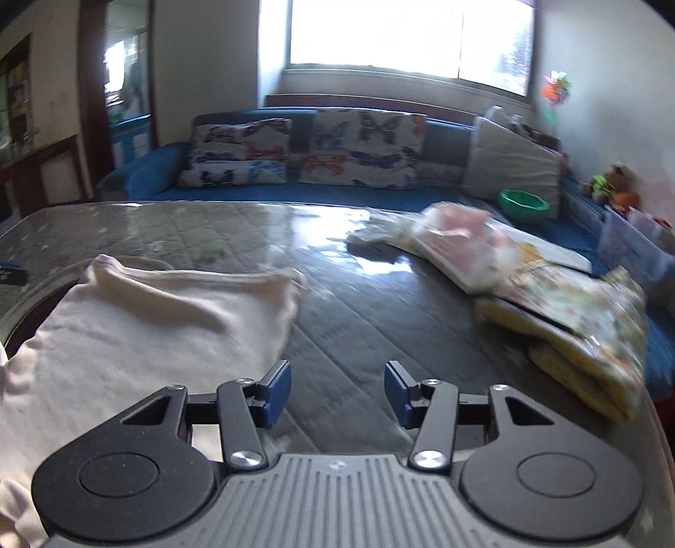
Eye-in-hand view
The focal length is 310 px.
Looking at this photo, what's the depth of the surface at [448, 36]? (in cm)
180.3 cm

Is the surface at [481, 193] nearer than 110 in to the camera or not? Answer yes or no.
yes

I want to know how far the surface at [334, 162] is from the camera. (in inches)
61.3 in

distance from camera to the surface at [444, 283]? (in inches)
12.9 in

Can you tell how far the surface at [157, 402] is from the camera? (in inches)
2.9 in

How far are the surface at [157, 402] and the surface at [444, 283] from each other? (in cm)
30.8 cm

